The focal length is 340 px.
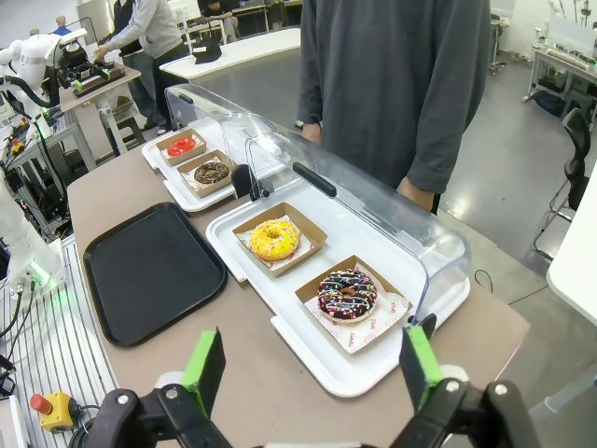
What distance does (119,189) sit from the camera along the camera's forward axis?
870 mm

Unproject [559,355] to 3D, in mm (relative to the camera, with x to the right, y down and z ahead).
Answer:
(1144, 546, 1090)

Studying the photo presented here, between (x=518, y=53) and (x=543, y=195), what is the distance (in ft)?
11.93

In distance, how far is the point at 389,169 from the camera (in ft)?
2.25

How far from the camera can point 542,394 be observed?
3.262 ft

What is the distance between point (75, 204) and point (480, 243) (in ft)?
6.04

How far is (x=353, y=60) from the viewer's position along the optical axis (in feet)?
1.91

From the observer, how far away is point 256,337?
51.3 centimetres

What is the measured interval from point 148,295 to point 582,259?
0.89m

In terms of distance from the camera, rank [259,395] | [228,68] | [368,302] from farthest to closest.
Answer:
[228,68] > [368,302] > [259,395]

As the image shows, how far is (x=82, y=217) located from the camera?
0.80m

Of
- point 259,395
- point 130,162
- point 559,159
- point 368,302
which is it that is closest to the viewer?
point 259,395

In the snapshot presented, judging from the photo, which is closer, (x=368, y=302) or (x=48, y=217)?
(x=368, y=302)

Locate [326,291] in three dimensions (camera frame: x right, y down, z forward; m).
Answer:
(0.043, 0.094, 0.515)

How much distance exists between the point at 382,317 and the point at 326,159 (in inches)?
10.32

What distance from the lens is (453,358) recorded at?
17.51 inches

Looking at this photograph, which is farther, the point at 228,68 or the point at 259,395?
the point at 228,68

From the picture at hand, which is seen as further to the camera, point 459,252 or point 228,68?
point 228,68

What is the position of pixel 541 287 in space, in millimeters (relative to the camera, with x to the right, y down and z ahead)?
(1213, 284, 1360)

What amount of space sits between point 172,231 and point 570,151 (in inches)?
126.59

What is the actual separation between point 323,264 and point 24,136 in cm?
203.0

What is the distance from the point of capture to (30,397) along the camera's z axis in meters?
0.55

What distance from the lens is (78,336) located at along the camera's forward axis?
680 millimetres
